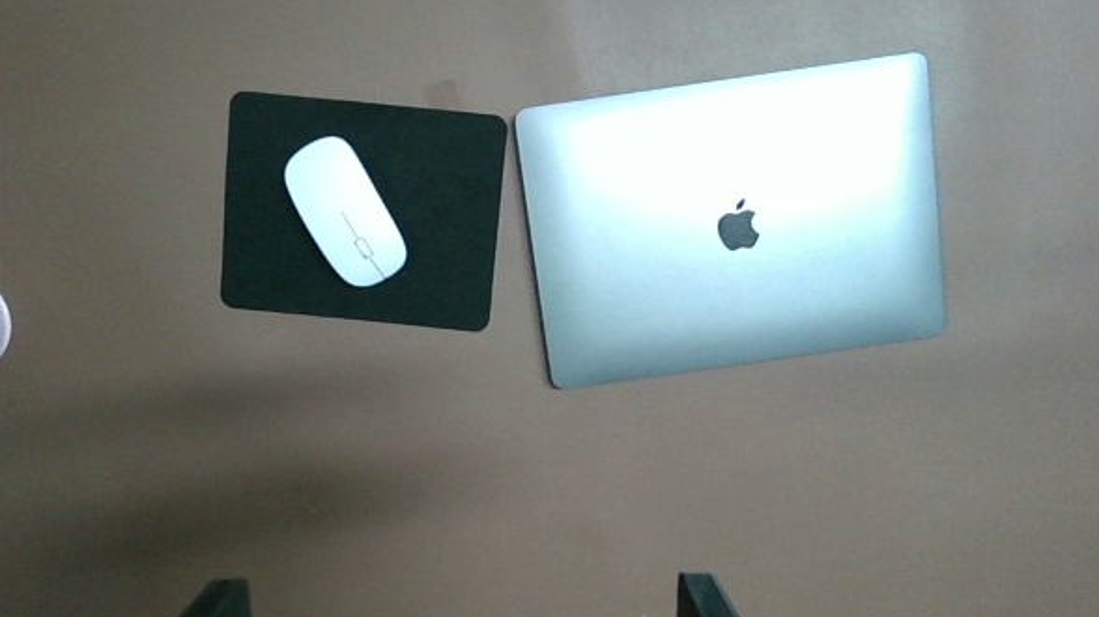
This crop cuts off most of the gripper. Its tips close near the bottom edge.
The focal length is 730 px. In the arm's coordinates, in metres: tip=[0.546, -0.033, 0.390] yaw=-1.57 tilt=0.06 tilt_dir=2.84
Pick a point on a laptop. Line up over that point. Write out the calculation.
Laptop: at (729, 221)
Where the gripper would land: (510, 324)
Error right in the picture ≈ 0.164 m
Error up in the picture ≈ 0.076 m
Picture right, in the arm's axes = (cos(yaw), sin(yaw)) = (cos(-1.57), sin(-1.57)) = (0.001, -1.000)
Picture up, in the arm's axes = (-sin(yaw), cos(yaw)) = (1.000, 0.001)
Move = error right * picture right + error up * picture up = 0.164 * (0.001, -1.000) + 0.076 * (1.000, 0.001) = (0.076, -0.164) m
Goal = tip + move = (0.546, -0.033) + (0.076, -0.164) = (0.622, -0.197) m
Length of the move = sqrt(0.076^2 + (-0.164)^2) = 0.181 m
Lined up already (within 0.02 m)? 0.181 >= 0.02, so no
